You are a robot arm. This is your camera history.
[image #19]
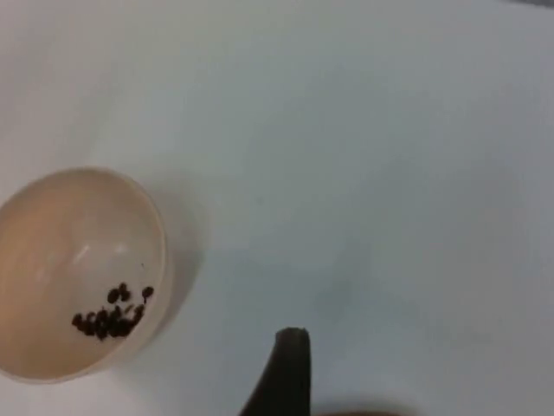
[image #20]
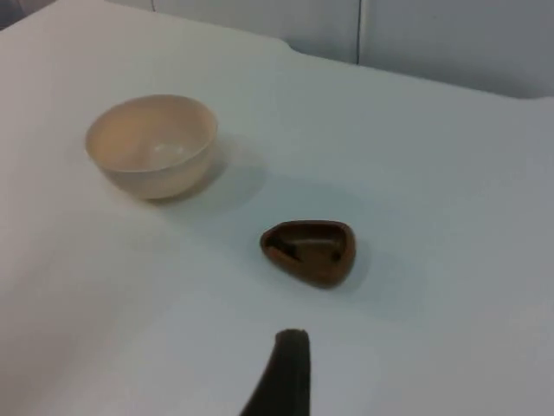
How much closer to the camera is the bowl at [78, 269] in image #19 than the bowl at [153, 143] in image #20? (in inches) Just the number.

9.5

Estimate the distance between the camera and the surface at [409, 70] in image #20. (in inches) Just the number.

30.9

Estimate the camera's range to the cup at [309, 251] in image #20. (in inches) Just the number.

20.7

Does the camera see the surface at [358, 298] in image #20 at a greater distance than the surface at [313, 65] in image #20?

nope

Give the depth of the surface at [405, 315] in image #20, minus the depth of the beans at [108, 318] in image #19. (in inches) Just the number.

3.1

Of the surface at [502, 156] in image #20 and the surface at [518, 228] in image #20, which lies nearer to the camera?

surface at [518, 228] in image #20

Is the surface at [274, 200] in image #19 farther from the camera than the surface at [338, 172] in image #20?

nope

